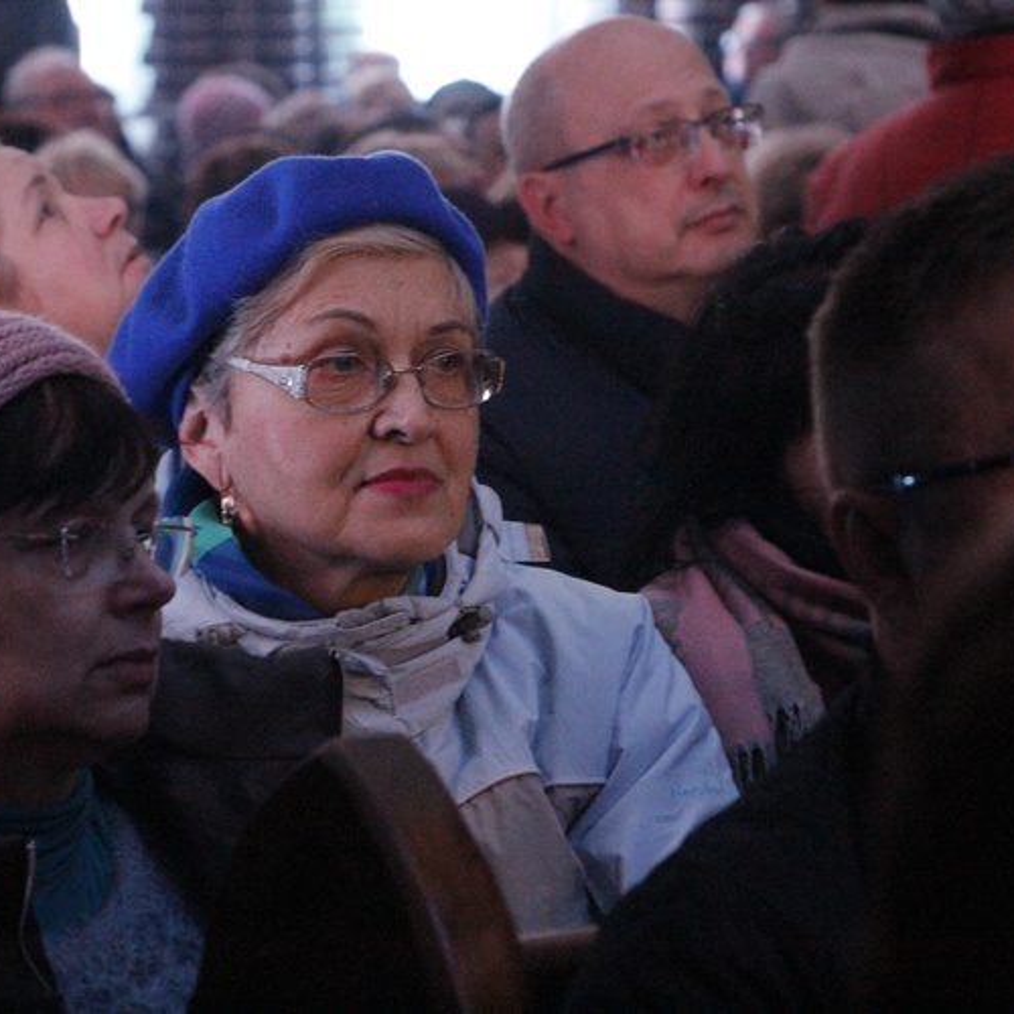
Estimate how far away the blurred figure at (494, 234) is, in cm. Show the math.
Opposite edges: (446, 189), (494, 301)
Actual size ≈ 32.4 cm
Size in the image = √((494 − 446)² + (301 − 189)²) = 122 px
Focal length ≈ 3570 px
Distance from the camera = focal length × actual size ÷ size in the image = 3570 × 32.4 ÷ 122 = 948.1 cm
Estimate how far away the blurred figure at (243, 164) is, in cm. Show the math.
Opposite edges: (184, 203), (286, 140)
Actual size ≈ 34.0 cm
Size in the image = √((286 − 184)² + (203 − 140)²) = 120 px
Distance from the camera = focal length × actual size ÷ size in the image = 3570 × 34.0 ÷ 120 = 1011.5 cm
